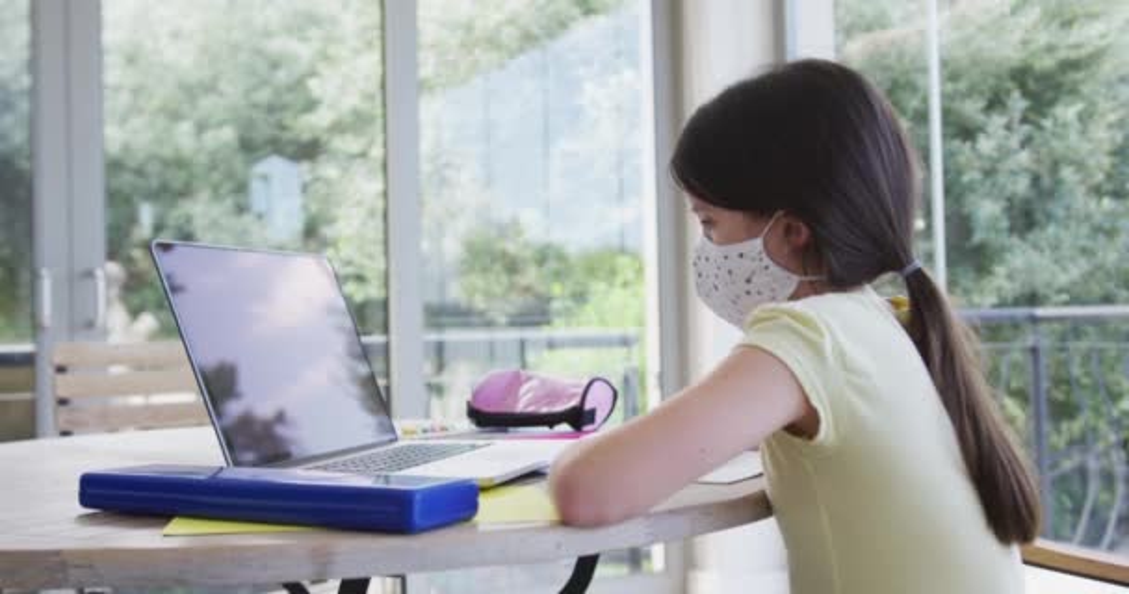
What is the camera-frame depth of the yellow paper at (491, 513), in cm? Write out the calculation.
Opposite edges: (168, 523), (550, 503)
True span parallel to the image plane ≈ 31.3 cm
Apparent span = √((550 - 168)² + (523 - 503)²) = 383 px
Focal length ≈ 1050 px
Depth = focal length · true span / apparent span = 1050 · 31.3 / 383 = 85.8 cm
